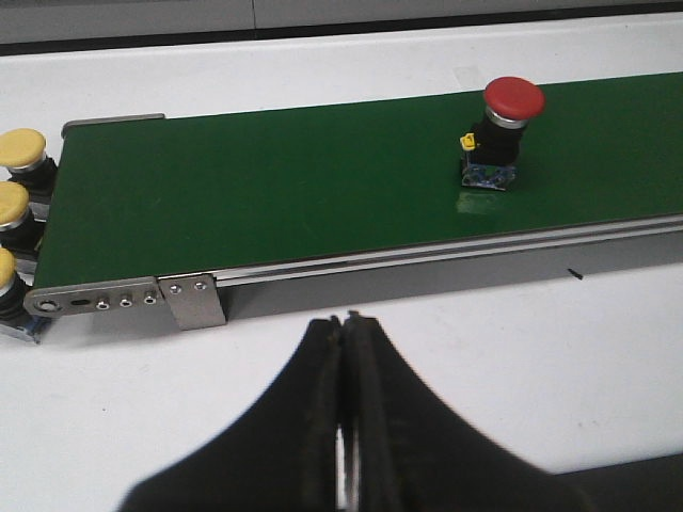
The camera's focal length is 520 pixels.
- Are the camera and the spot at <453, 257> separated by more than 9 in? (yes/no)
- Yes.
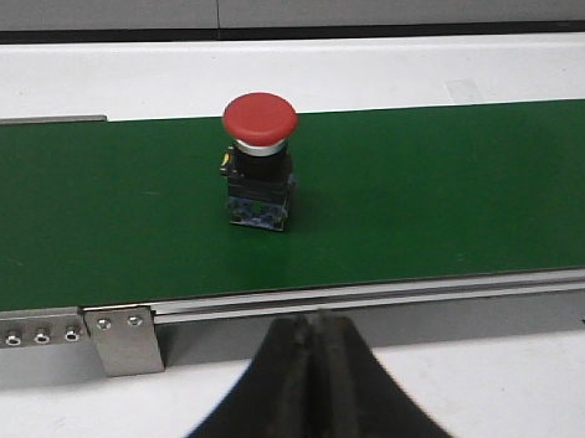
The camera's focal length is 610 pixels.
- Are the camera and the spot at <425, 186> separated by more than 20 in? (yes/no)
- No.
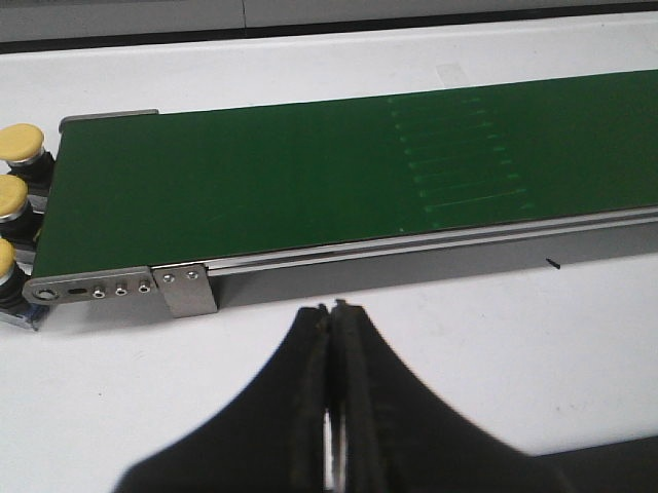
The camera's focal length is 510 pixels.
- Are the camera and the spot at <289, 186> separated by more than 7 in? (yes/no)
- Yes.
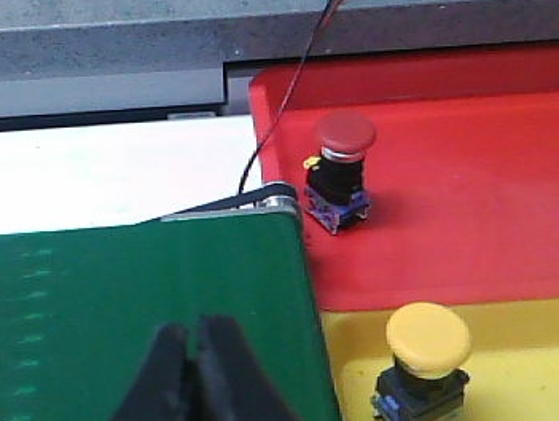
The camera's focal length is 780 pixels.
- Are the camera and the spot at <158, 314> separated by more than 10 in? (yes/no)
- Yes.
